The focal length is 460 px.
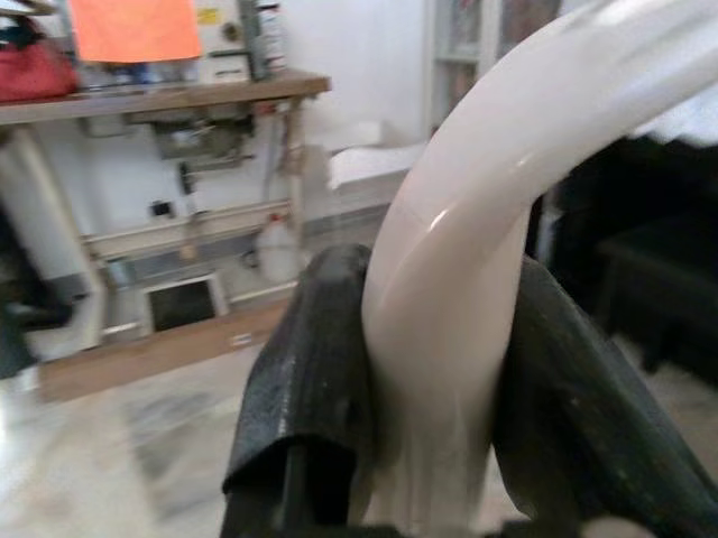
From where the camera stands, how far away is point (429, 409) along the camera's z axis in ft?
0.211

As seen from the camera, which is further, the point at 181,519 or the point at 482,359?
the point at 181,519

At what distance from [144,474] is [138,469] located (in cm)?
2.3

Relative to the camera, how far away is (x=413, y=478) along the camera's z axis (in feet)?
0.236

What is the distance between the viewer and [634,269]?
91.3 cm

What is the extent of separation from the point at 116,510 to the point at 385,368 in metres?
1.140

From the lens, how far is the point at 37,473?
1.027m

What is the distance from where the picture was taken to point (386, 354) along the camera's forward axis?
0.203 feet

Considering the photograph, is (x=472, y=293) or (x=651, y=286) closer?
(x=472, y=293)

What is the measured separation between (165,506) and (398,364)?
1.099 metres

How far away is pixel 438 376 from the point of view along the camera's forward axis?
0.061m

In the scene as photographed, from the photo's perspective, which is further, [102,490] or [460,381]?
[102,490]

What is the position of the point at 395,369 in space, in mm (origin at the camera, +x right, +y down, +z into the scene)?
(5, 15, 62)

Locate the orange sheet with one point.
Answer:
[132,27]

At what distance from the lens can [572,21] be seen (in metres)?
0.073

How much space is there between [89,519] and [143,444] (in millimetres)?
180

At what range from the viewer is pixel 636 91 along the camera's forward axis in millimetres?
64

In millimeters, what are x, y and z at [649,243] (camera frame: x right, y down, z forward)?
(584, -35, 914)
